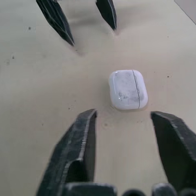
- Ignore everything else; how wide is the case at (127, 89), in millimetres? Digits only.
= 45
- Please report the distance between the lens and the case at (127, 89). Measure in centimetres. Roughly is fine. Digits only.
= 19
